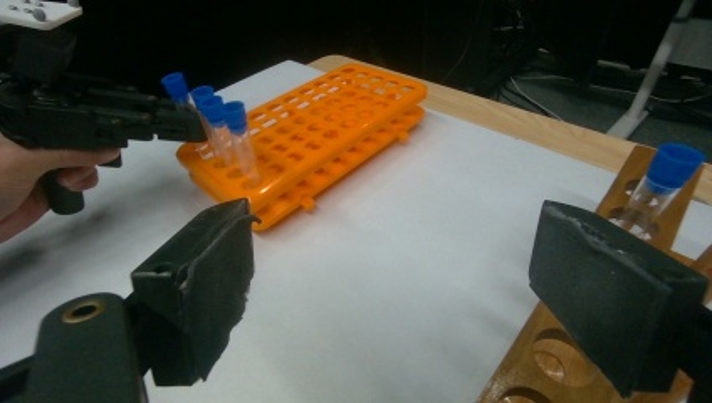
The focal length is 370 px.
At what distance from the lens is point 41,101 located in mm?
244

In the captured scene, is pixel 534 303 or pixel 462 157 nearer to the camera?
pixel 534 303

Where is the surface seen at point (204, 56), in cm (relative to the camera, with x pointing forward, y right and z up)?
(112.0, -46.7, 44.6)

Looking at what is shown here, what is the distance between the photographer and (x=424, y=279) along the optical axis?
0.270 meters

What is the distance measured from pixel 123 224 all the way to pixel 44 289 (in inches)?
3.06

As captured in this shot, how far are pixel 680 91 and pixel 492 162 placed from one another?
178.0 centimetres

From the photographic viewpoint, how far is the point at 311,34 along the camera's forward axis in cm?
152.3

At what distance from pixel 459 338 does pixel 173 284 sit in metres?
0.212

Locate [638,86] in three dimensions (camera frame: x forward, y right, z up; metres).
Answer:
(1.659, 1.300, 0.525)

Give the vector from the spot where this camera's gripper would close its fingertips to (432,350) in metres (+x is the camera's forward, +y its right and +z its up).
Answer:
(0.118, 0.040, -0.088)

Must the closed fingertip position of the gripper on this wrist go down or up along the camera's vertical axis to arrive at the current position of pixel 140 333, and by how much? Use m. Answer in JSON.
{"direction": "down", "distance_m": 0.017}

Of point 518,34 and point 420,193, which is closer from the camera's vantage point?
point 420,193

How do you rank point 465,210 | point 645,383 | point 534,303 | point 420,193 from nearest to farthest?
point 645,383 < point 534,303 < point 465,210 < point 420,193

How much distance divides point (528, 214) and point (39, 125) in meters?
0.370

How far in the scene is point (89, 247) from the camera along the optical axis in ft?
1.064

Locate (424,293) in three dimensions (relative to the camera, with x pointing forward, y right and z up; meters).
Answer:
(0.261, 0.049, -0.066)

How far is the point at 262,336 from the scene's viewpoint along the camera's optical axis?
0.812ft

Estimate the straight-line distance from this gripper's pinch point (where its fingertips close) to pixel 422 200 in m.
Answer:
0.227

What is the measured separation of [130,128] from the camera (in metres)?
0.268

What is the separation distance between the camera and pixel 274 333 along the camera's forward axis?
0.249 metres

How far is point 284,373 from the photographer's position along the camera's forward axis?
22.8 centimetres

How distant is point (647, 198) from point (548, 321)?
0.275 feet

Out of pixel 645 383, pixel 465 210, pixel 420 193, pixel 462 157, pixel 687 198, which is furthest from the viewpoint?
pixel 462 157

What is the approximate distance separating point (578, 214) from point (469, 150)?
12.24 inches

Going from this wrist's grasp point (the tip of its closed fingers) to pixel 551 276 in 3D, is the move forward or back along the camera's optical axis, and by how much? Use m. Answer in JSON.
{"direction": "back", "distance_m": 0.026}

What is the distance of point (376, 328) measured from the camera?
0.245 metres

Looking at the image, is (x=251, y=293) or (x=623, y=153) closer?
(x=251, y=293)
